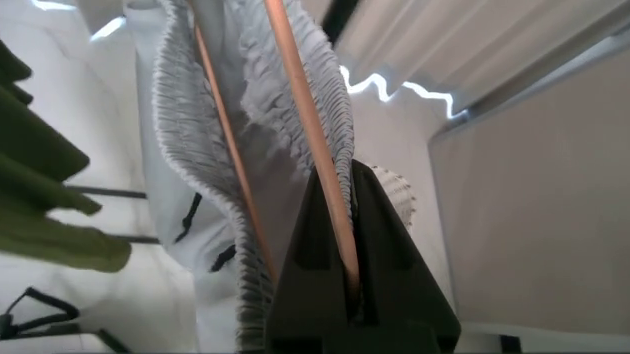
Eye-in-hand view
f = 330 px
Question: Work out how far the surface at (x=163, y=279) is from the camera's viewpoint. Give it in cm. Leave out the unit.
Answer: 102

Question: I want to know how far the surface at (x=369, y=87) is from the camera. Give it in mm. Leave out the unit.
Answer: 1496

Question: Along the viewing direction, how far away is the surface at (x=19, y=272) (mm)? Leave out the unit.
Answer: 903

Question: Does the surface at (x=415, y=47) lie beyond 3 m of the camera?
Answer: nope

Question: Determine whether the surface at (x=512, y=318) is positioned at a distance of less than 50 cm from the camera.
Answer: nope

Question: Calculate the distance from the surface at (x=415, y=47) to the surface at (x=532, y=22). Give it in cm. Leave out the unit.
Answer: 39

